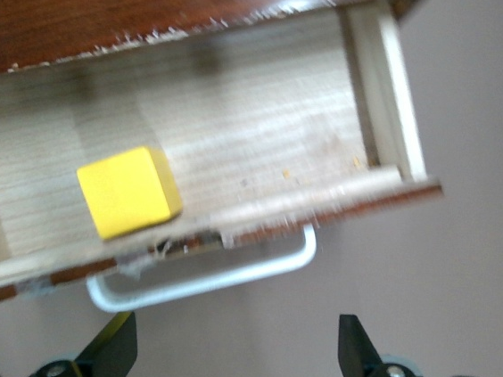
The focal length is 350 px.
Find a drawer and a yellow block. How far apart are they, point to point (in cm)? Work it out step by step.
Drawer: at (282, 122), depth ≈ 28.2 cm
Yellow block: at (129, 189), depth ≈ 22.6 cm
Offset across the image ≈ 11.7 cm
Depth offset = 28.2 − 22.6 = 5.6 cm
Straight-line distance = √(offset across the image² + depth offset²) = √(11.7² + 5.6²) = 13.0 cm
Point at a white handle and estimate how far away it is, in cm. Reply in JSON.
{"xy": [105, 299], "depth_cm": 29.1}
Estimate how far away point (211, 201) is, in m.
0.282
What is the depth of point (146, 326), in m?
0.400
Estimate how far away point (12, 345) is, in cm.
39.2
